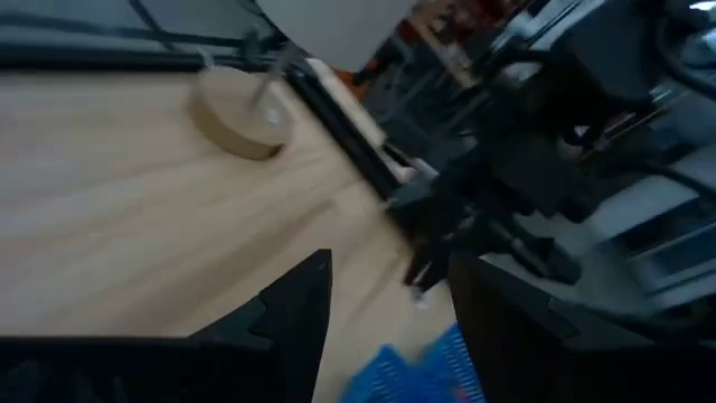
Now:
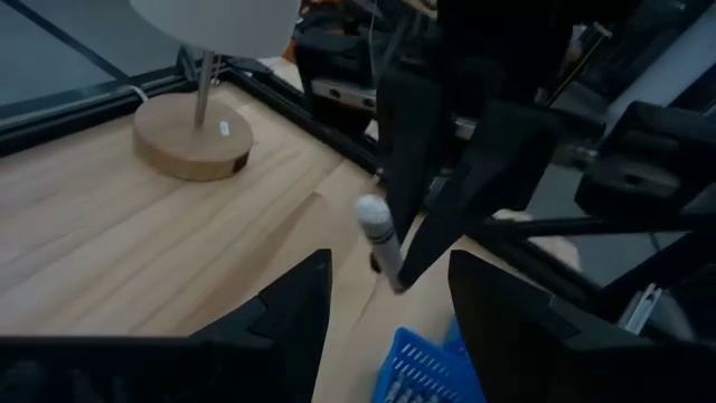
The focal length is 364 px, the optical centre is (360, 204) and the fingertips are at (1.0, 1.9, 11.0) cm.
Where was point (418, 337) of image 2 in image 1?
[398, 355]
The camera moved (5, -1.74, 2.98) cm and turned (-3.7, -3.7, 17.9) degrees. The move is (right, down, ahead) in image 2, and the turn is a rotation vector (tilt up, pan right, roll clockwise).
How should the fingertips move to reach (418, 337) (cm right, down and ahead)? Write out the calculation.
Match in image 1: (398, 355)
Lens distortion: small
With the camera's turn undone = (398, 355) rotated by (3.7, 3.7, -17.9) degrees = (461, 308)
Shift in x = 461 - 418 = 43 px
Pixels from centre = 461 - 360 = 101 px
Depth = (focal length · move right - pixels from centre · move ahead) / shift = (364 · 5 - 101 · 2.98) / 43 = (1820 - 300.98) / 43 = 1519.02 / 43 = 35.3 cm
Right of the camera = (x - centre x) · depth / focal length = (418 - 360) · 35.3 / 364 = 5.6 cm
Down from the camera = (y - centre y) · depth / focal length = (337 - 204) · 35.3 / 364 = 12.9 cm
Offset = (right, down, depth) - fingertips = (5.6, 12.9, 35.3) - (1.0, 1.9, 11.0) = (4.6, 11.0, 24.3) cm
Between the fingers? no
